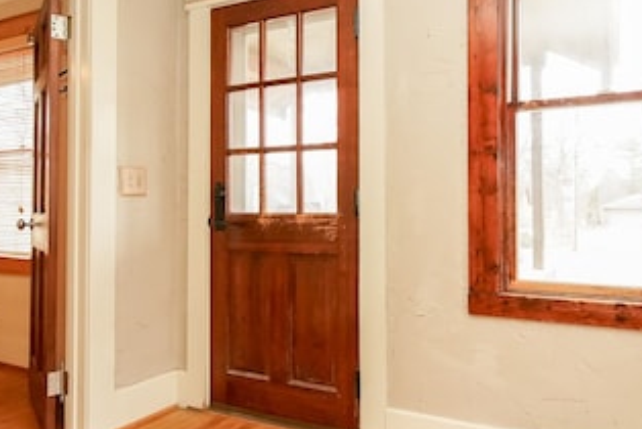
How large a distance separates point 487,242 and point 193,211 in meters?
1.54

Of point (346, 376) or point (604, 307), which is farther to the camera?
point (346, 376)

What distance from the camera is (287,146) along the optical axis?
97.8 inches

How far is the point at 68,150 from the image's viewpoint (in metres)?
2.48

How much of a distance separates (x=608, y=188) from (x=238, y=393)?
1.96 meters

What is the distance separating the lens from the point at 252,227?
257 cm

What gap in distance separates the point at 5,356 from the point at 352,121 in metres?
3.06

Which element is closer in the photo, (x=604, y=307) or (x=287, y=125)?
(x=604, y=307)

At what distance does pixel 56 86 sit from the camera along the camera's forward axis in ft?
8.14

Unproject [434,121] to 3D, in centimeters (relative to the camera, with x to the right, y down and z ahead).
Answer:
(48, -39, 206)

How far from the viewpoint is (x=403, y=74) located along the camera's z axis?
6.99ft

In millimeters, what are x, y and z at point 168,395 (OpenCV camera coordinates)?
(-757, 923, 2770)

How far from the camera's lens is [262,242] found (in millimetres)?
2543

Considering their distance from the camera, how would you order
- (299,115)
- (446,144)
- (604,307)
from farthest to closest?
(299,115), (446,144), (604,307)

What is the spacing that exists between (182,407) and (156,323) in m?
0.46

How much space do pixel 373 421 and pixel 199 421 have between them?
0.90 m

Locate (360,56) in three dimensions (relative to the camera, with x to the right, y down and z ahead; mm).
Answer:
(187, -697, 2208)

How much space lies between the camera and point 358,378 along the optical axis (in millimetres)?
2271

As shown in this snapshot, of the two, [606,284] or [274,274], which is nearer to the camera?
[606,284]

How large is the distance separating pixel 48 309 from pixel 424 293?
1776 millimetres

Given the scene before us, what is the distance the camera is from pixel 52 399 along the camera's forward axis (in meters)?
2.48

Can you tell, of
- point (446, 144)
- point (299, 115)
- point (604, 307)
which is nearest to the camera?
point (604, 307)

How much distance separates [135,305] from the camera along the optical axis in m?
2.63
